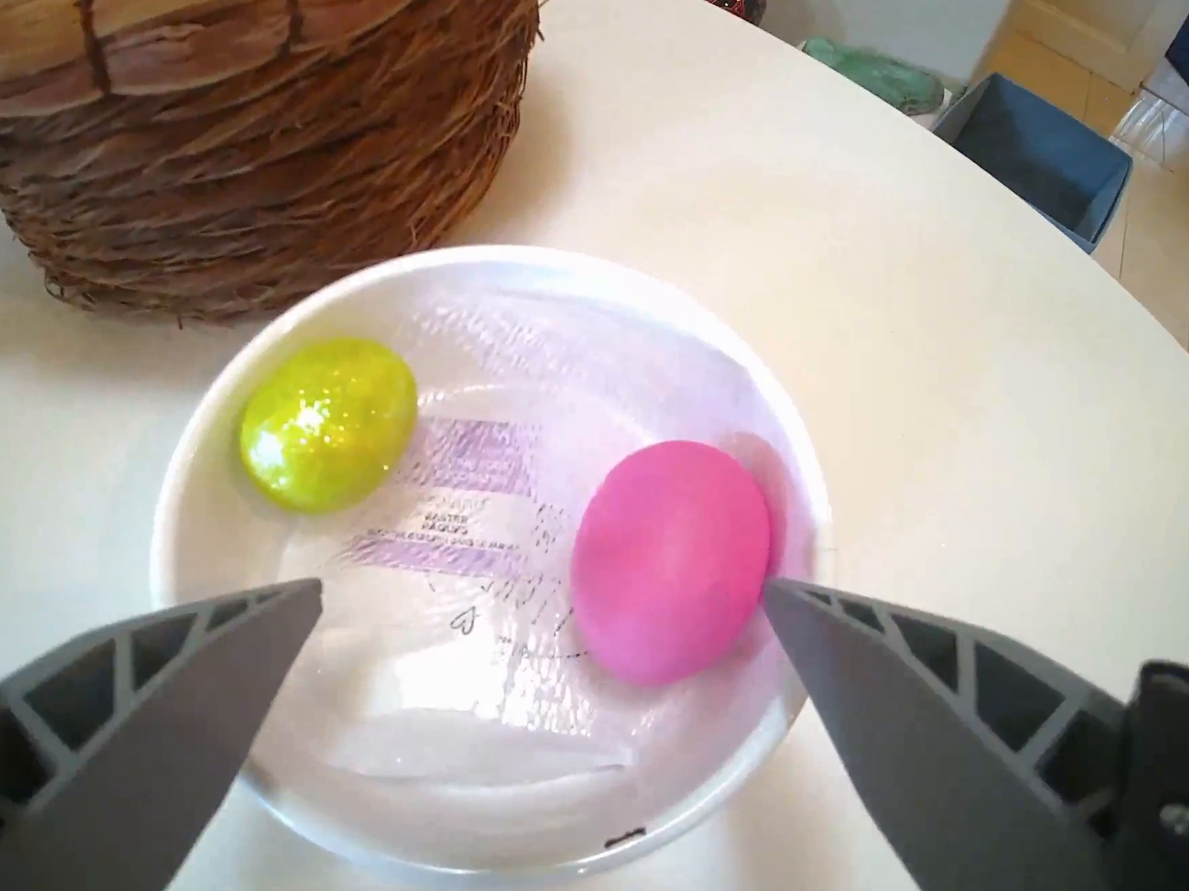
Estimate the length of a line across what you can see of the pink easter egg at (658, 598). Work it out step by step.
Real size ≈ 5.1 cm
Edges: (635, 684), (702, 444)
Size in pixels = sqrt((702 - 635)^2 + (684 - 444)^2) = 249 px
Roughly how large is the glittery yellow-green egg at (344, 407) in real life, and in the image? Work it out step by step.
Real size ≈ 4.3 cm
Edges: (260, 492), (398, 354)
Size in pixels = sqrt((398 - 260)^2 + (492 - 354)^2) = 195 px
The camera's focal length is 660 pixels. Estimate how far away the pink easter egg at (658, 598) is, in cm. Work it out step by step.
Depth = focal length * real size / size in pixels = 660 * 5.1 / 249 = 13.5 cm
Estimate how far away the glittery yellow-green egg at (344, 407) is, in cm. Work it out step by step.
Depth = focal length * real size / size in pixels = 660 * 4.3 / 195 = 14.6 cm
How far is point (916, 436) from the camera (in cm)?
20.6
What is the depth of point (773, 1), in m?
1.257
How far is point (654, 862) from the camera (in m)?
0.144
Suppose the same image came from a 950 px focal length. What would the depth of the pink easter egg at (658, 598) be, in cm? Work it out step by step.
Depth = focal length * real size / size in pixels = 950 * 5.1 / 249 = 19.5 cm
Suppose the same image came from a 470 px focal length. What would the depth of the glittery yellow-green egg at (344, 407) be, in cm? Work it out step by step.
Depth = focal length * real size / size in pixels = 470 * 4.3 / 195 = 10.4 cm
